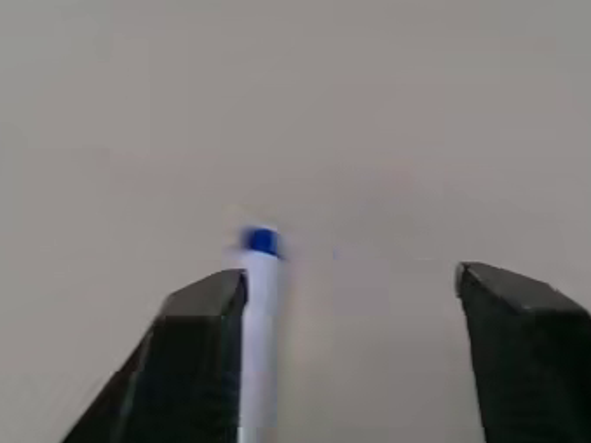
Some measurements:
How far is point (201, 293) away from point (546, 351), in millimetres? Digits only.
41

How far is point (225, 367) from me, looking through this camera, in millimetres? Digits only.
75

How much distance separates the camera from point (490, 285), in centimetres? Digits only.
8.8

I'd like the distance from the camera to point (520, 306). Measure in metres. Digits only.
0.076

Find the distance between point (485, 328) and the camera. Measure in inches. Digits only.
3.4

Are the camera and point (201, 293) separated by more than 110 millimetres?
no

